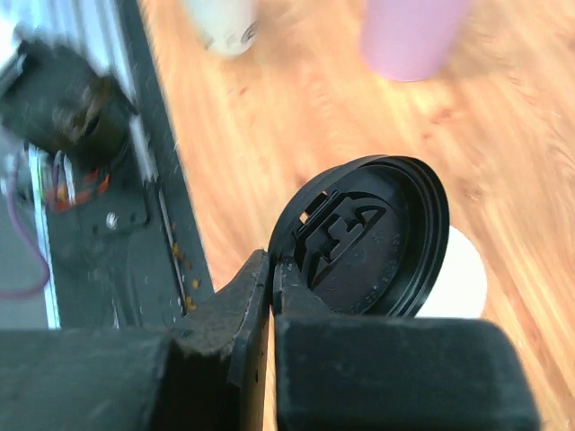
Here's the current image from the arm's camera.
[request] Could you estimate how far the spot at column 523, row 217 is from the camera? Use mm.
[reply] 375
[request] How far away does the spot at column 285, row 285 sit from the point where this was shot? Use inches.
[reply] 4.2
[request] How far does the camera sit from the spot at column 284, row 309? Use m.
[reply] 0.089
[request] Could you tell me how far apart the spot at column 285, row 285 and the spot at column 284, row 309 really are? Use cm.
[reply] 1.8
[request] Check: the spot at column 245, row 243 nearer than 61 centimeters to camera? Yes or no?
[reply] Yes.
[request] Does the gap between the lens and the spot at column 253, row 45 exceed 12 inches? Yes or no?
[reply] Yes.
